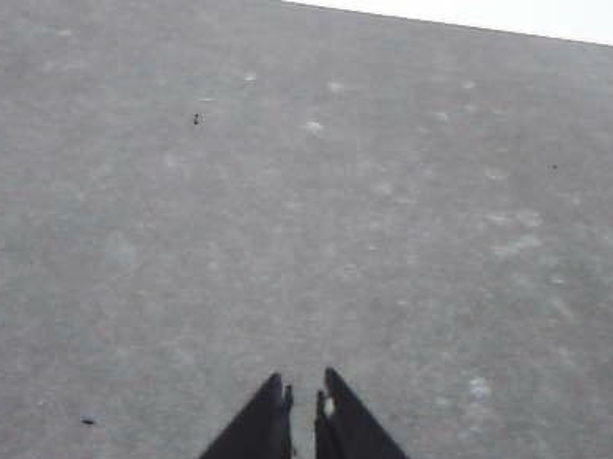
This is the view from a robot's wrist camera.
Camera distance of point [335, 412], in centimeters? -> approximately 10.9 centimetres
Point [139, 93] and point [2, 150]: which one is nearer to the camera? -> point [2, 150]
checking depth order, point [312, 297] or point [41, 426] nearer the camera? -> point [41, 426]
Given 90 centimetres, is point [596, 246] nearer the camera than that? -> yes
Estimate depth: point [93, 8]. Use centimeters. -> approximately 61.5 centimetres
Calculate the distance from point [93, 8] to point [41, 426]. Use centimeters. -> approximately 45.9 centimetres
